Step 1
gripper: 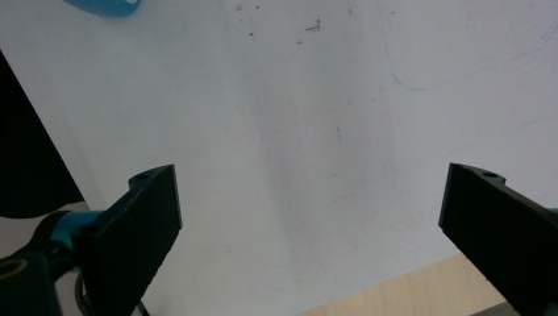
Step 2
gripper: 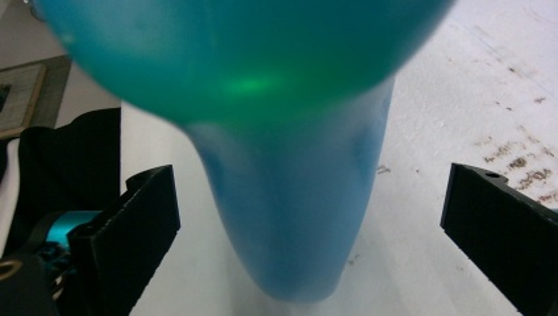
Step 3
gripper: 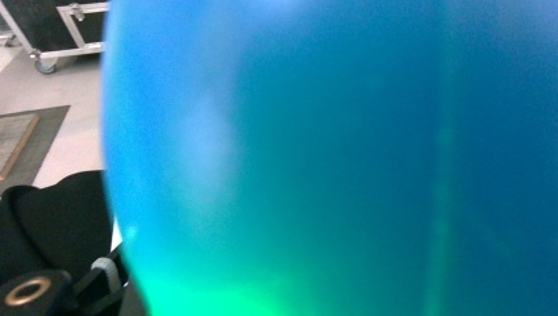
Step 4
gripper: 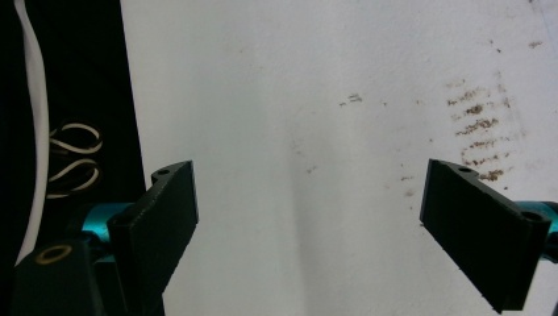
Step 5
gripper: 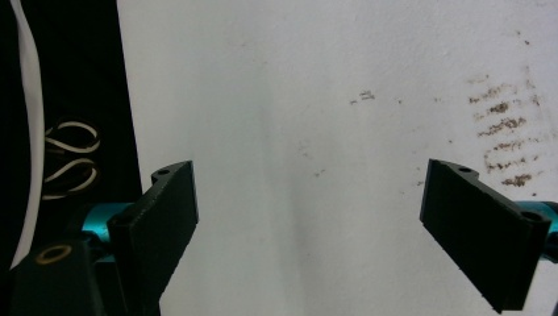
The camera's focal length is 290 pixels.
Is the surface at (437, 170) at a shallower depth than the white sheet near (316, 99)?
yes
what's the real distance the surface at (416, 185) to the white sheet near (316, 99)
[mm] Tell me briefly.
Looks like 84 millimeters.
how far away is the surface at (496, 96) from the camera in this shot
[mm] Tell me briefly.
It's about 178 millimeters away.
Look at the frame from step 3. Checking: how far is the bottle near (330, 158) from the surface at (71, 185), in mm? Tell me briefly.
Best guess: 382 millimeters.
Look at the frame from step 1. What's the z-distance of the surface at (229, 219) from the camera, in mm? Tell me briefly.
I'd say 277 millimeters.
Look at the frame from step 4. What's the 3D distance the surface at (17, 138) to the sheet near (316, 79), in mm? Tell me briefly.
The distance is about 305 millimeters.
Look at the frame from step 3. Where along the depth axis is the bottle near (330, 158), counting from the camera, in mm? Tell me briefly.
45 millimeters.
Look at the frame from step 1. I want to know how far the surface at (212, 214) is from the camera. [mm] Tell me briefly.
273 millimeters from the camera.
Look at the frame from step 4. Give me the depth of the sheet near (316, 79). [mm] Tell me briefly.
It's roughly 207 millimeters from the lens.
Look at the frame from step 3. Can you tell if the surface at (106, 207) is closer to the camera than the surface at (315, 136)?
no
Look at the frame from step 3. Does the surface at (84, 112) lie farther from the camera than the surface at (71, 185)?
yes
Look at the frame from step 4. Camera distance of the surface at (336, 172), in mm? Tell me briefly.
I'd estimate 200 millimeters.
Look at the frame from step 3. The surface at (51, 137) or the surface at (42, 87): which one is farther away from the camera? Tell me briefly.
My answer is the surface at (42, 87).
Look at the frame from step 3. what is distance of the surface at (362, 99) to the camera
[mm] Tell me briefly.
Depth: 43 millimeters.
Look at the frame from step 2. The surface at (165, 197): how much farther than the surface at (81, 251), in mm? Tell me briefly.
by 35 millimeters
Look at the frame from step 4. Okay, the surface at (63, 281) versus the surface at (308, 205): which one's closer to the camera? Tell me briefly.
That would be the surface at (63, 281).
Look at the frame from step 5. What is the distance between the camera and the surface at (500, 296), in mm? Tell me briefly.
69 millimeters.
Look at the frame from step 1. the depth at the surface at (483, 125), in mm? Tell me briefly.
Maybe 293 millimeters.
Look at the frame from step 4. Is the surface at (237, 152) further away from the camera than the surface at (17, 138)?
no
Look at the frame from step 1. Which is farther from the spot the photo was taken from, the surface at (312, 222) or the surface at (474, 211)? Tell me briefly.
The farther one is the surface at (312, 222).
